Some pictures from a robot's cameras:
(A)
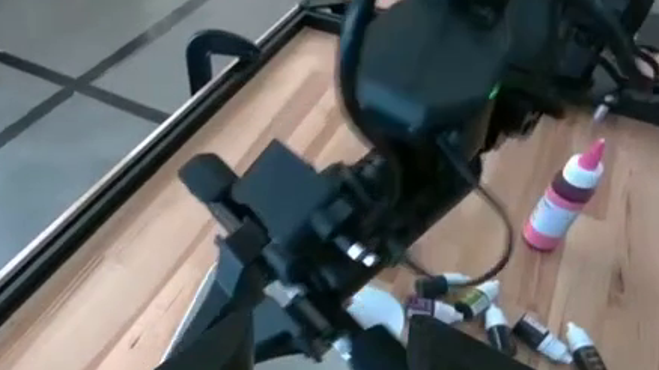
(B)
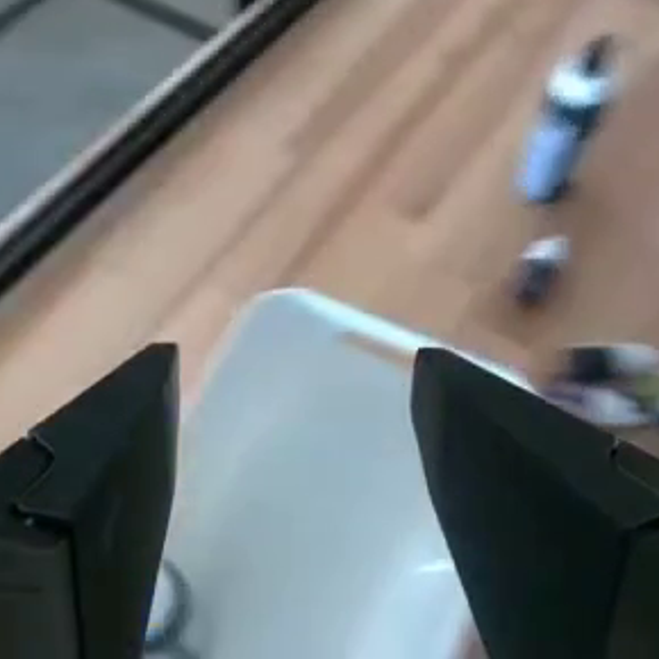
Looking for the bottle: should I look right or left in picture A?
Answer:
right
